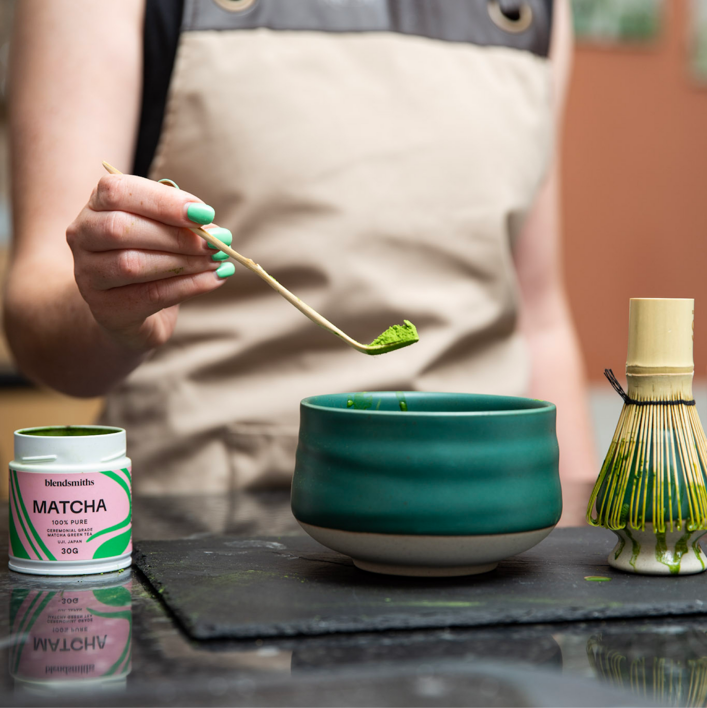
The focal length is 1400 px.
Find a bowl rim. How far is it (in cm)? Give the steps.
Pixel: (408, 414)
Opposite edges: (300, 404), (555, 408)
Size in the image = sqrt((555 - 300)**2 + (408 - 404)**2) = 255 px
True size ~ 11.2 cm
Depth = focal length * true size / size in the image = 1400 * 11.2 / 255 = 61.5 cm
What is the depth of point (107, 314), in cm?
72.3
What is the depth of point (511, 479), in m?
0.606
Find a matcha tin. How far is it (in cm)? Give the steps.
Pixel: (70, 500)
Opposite edges: (67, 574), (73, 425)
Size in the image = sqrt((73 - 67)**2 + (574 - 425)**2) = 149 px
True size ~ 6.9 cm
Depth = focal length * true size / size in the image = 1400 * 6.9 / 149 = 64.8 cm
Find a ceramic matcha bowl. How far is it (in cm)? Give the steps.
Pixel: (426, 479)
Opposite edges: (294, 474), (557, 483)
Size in the image = sqrt((557 - 294)**2 + (483 - 474)**2) = 263 px
True size ~ 11.4 cm
Depth = focal length * true size / size in the image = 1400 * 11.4 / 263 = 60.7 cm
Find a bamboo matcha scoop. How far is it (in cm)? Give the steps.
Pixel: (375, 346)
Opposite edges: (103, 166), (398, 348)
Size in the image = sqrt((398 - 103)**2 + (348 - 166)**2) = 347 px
True size ~ 16.2 cm
Depth = focal length * true size / size in the image = 1400 * 16.2 / 347 = 65.4 cm
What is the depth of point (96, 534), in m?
0.645
